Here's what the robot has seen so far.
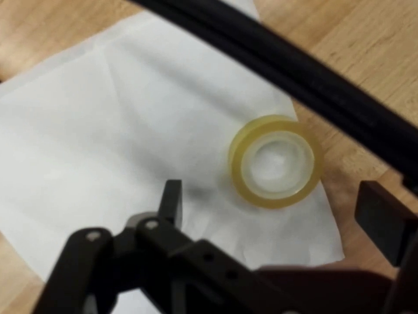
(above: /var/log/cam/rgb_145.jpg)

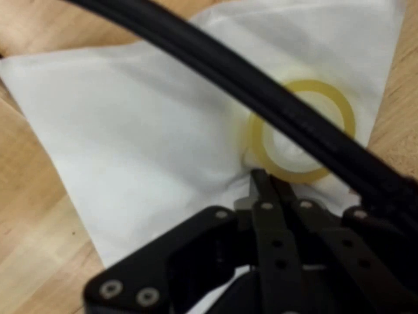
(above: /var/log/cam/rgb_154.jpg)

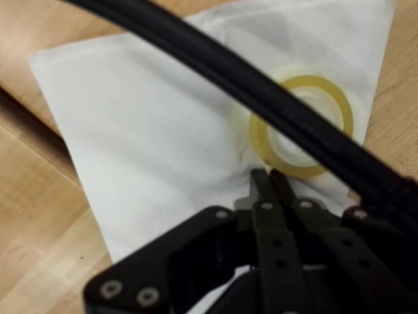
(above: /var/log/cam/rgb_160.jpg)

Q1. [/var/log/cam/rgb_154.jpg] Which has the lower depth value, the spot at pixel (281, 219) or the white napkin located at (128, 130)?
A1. the spot at pixel (281, 219)

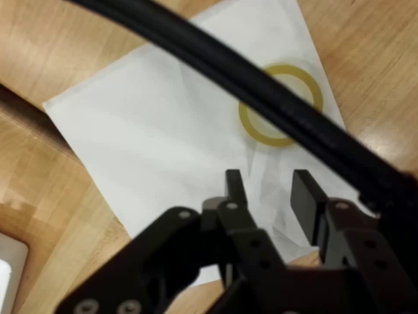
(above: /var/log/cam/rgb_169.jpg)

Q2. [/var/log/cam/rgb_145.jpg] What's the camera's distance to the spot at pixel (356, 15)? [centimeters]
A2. 14.8 cm

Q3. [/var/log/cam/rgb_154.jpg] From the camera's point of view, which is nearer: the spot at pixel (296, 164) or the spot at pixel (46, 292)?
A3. the spot at pixel (296, 164)

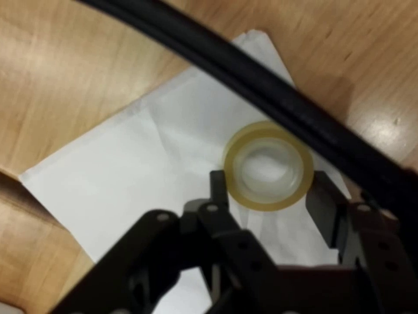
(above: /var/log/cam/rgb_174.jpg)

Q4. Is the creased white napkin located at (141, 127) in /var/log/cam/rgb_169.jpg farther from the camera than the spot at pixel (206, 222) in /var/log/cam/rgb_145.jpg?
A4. yes

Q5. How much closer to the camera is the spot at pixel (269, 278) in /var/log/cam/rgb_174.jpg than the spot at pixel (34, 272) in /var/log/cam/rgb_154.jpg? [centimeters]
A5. 10.9 cm

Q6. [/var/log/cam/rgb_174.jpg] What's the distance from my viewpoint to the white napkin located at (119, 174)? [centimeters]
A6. 19.0 cm

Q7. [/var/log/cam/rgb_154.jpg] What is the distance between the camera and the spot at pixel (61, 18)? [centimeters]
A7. 14.0 cm

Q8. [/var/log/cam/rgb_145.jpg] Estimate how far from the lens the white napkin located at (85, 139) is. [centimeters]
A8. 15.9 cm

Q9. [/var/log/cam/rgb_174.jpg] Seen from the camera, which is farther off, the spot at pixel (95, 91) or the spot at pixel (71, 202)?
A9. the spot at pixel (71, 202)

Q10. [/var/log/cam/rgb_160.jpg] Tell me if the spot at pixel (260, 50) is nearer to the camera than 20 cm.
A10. yes

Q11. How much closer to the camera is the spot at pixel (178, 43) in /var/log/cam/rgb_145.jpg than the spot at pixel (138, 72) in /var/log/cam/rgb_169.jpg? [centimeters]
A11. 4.9 cm

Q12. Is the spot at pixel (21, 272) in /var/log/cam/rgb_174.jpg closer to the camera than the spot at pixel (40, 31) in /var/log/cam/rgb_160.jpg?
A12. no

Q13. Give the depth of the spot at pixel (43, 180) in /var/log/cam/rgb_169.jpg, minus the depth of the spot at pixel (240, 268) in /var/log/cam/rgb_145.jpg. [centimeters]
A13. 14.9 cm

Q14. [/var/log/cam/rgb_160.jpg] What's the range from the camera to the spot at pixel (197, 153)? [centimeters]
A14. 16.9 cm

